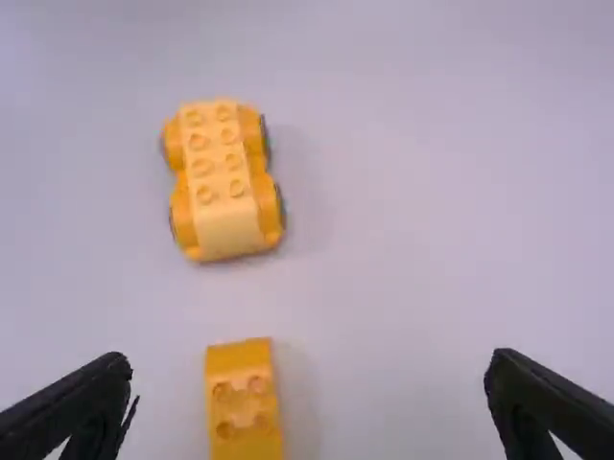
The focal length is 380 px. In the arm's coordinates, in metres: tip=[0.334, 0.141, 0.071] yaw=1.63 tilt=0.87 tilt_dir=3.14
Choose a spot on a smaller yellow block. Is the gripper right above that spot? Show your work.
Smaller yellow block: pixel (243, 399)
Spot straight below the gripper: (297, 388)
Gap right in the image ≈ -0.024 m
Gap up in the image ≈ -0.006 m
Image right, in the arm's axes = (cos(yaw), sin(yaw)) = (cos(1.63), sin(1.63)) = (-0.059, 0.998)
Image up, in the arm's axes = (-sin(yaw), cos(yaw)) = (-0.998, -0.059)
Move = gap right · image right + gap up · image up = -0.024 · (-0.059, 0.998) + (-0.006) · (-0.998, -0.059) = (0.007, -0.024) m
Target = tip + move = (0.334, 0.141) + (0.007, -0.024) = (0.341, 0.117) m
Length of the move = √(0.007² + (-0.024)²) = 0.025 m
Lined up (within 0.02 m)? 0.025 ≥ 0.02, so no
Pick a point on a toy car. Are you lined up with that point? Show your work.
Toy car: pixel (223, 176)
Spot straight below the gripper: (297, 388)
Gap right in the image ≈ -0.041 m
Gap up in the image ≈ 0.103 m
Image right, in the arm's axes = (cos(yaw), sin(yaw)) = (cos(1.63), sin(1.63)) = (-0.059, 0.998)
Image up, in the arm's axes = (-sin(yaw), cos(yaw)) = (-0.998, -0.059)
Move = gap right · image right + gap up · image up = -0.041 · (-0.059, 0.998) + 0.103 · (-0.998, -0.059) = (-0.100, -0.047) m
Target = tip + move = (0.334, 0.141) + (-0.100, -0.047) = (0.234, 0.094) m
Length of the move = √((-0.100)² + (-0.047)²) = 0.110 m
Lined up (within 0.02 m)? 0.110 ≥ 0.02, so no
